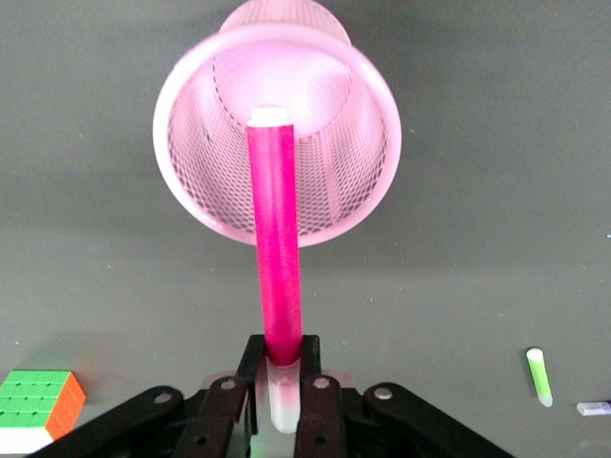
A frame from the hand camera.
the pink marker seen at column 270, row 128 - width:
14 mm
